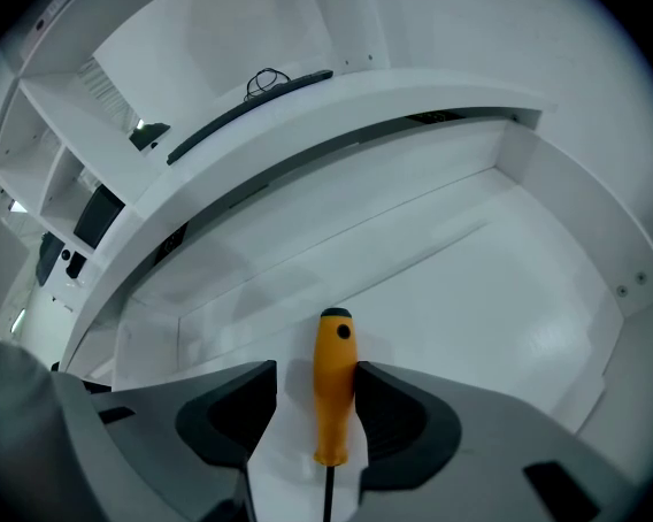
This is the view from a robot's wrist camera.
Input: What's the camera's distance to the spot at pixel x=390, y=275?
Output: Estimated at 17.1 centimetres.
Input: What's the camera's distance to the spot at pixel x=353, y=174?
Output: Estimated at 15.2 centimetres.
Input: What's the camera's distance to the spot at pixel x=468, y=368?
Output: Estimated at 10.1 centimetres.
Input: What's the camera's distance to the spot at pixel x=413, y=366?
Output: Estimated at 11.5 centimetres.
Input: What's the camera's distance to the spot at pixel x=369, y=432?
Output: Estimated at 6.6 centimetres.
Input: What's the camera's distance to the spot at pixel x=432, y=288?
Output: Estimated at 14.0 centimetres.
